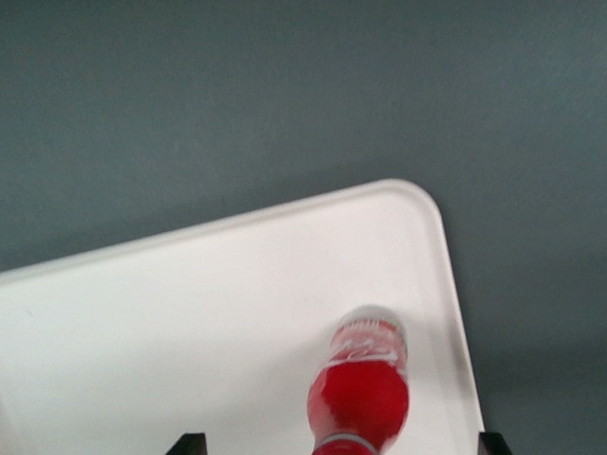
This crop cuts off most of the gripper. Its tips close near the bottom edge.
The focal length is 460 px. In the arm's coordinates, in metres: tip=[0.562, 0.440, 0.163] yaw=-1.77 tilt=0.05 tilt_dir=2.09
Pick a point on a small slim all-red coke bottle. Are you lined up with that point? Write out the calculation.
Small slim all-red coke bottle: at (352, 444)
Going straight down, the gripper lands at: (352, 369)
Offset right in the image ≈ 0.003 m
Offset up in the image ≈ -0.012 m
Image right, in the arm's axes = (cos(yaw), sin(yaw)) = (cos(-1.77), sin(-1.77)) = (-0.198, -0.980)
Image up, in the arm's axes = (-sin(yaw), cos(yaw)) = (0.980, -0.198)
Move = offset right × image right + offset up × image up = 0.003 × (-0.198, -0.980) + (-0.012) × (0.980, -0.198) = (-0.012, -0.001) m
New position = tip + move = (0.562, 0.440) + (-0.012, -0.001) = (0.550, 0.439) m
Distance to move = √((-0.012)² + (-0.001)²) = 0.012 m
Lined up (within 0.02 m)? 0.012 < 0.02, so yes
